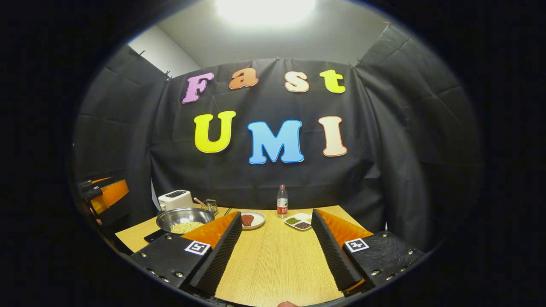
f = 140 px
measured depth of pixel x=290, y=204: 0.843 metres.
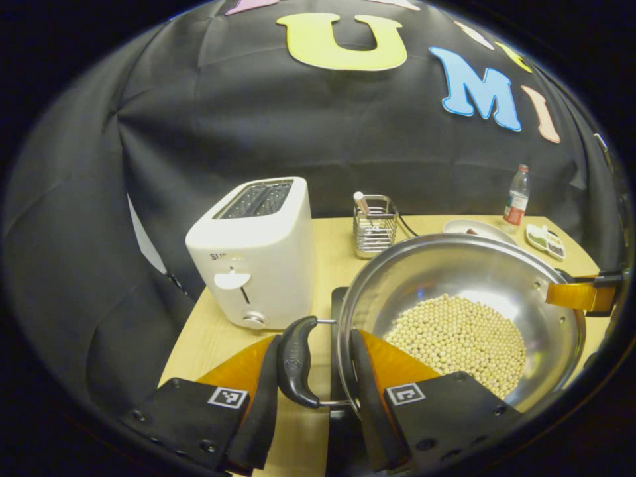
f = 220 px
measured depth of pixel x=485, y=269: 0.220 metres.
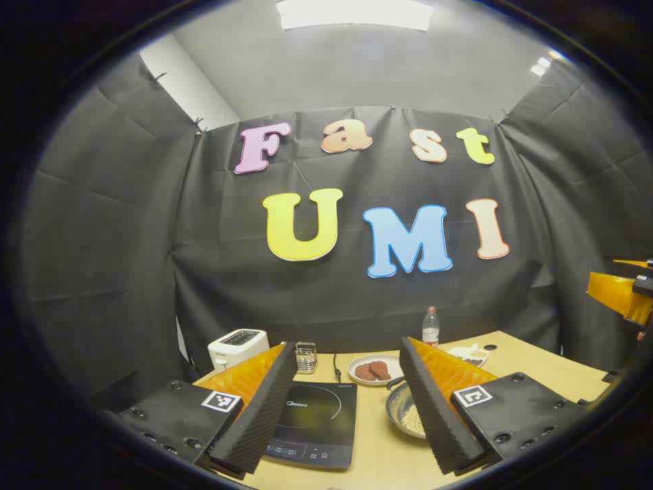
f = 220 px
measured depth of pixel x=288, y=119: 1.048 metres.
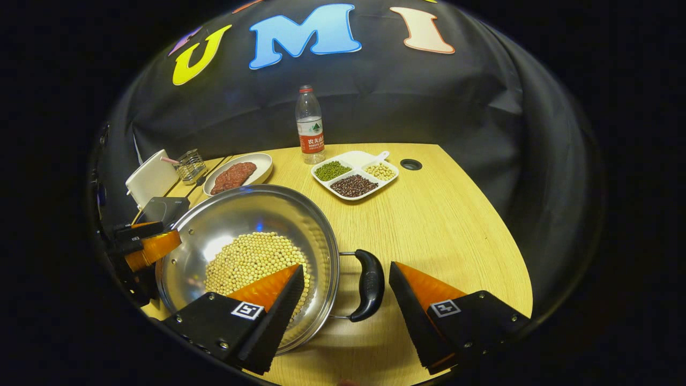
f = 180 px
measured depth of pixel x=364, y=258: 0.145 metres.
